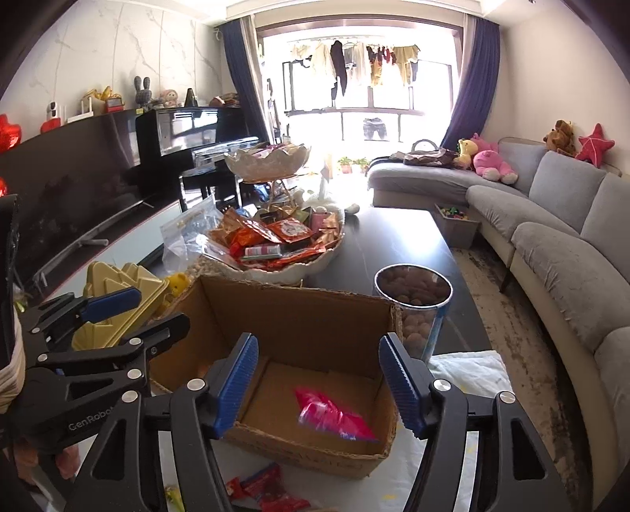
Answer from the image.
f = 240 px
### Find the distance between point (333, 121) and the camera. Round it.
342 cm

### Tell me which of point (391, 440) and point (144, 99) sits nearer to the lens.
point (391, 440)

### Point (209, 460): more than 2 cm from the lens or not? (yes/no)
yes

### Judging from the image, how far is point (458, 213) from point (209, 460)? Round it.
183 cm

